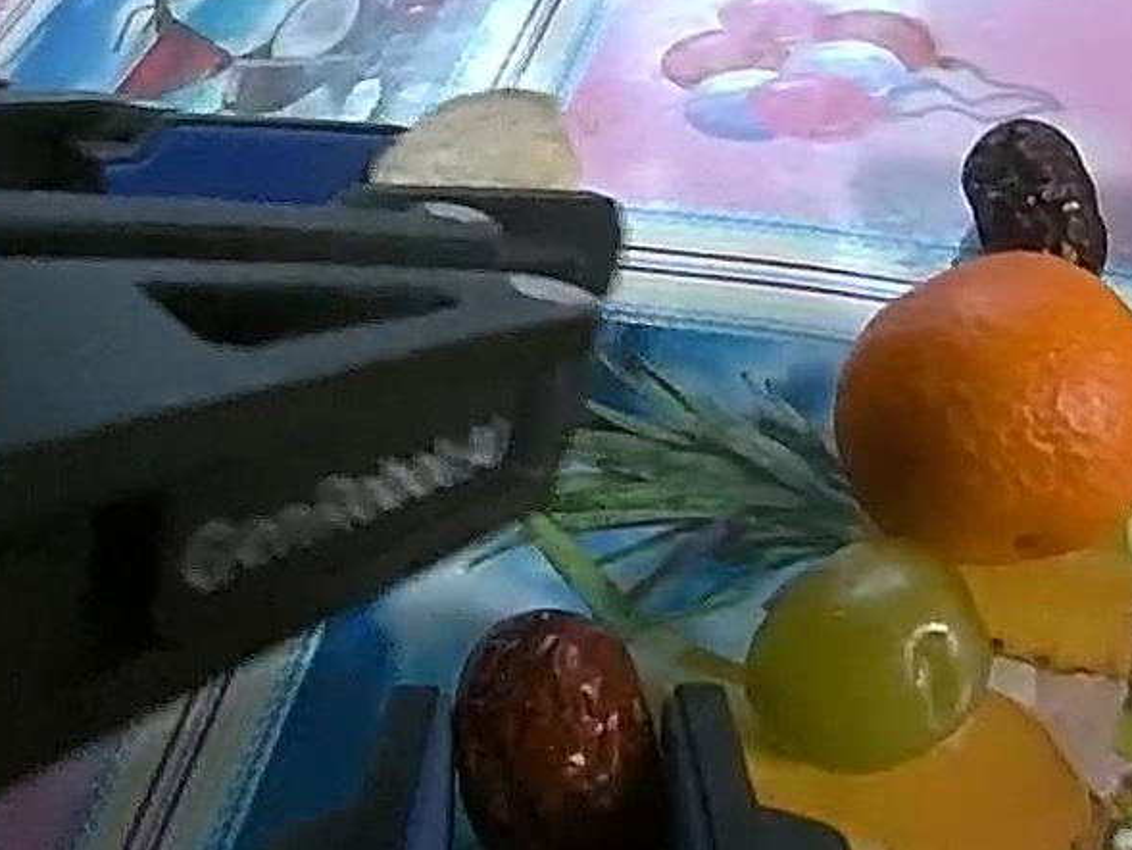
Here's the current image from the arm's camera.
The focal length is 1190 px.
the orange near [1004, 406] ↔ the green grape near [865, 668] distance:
27mm.
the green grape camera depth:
103mm.
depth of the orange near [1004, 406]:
103mm.
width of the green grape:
23mm.
